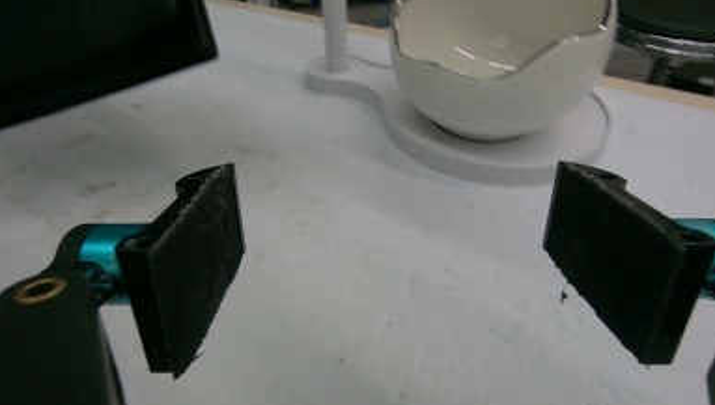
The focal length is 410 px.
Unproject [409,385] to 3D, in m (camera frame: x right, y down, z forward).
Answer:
(0.021, 0.075, 0.165)

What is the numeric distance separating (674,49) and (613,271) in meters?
0.979

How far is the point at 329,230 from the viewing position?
0.766ft

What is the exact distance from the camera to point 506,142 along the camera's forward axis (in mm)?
272

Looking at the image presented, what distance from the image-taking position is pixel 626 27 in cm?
86.5

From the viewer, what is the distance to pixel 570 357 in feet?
0.561

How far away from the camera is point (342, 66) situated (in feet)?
1.195

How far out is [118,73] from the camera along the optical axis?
0.624ft

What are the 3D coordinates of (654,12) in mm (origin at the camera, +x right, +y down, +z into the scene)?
(645, -414, 874)

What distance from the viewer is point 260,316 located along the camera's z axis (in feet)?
0.629

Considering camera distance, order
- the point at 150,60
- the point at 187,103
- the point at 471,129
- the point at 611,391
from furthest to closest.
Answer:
1. the point at 187,103
2. the point at 471,129
3. the point at 150,60
4. the point at 611,391

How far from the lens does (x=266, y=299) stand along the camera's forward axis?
19.9 cm

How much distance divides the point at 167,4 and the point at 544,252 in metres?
0.223

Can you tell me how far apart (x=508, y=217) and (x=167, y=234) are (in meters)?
0.205

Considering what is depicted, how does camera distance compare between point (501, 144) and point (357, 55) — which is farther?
point (357, 55)

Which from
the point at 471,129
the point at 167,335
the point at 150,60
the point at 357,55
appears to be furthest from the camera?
the point at 357,55

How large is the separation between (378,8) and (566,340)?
2.815 meters

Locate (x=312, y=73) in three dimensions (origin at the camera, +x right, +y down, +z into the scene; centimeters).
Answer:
(-4.0, -11.4, 36.2)

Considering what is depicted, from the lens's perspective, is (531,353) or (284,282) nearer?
(531,353)

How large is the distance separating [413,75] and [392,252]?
0.350 ft

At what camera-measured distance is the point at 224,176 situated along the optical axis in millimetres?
101

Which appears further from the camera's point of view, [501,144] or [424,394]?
[501,144]

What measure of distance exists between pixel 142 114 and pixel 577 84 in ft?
1.074
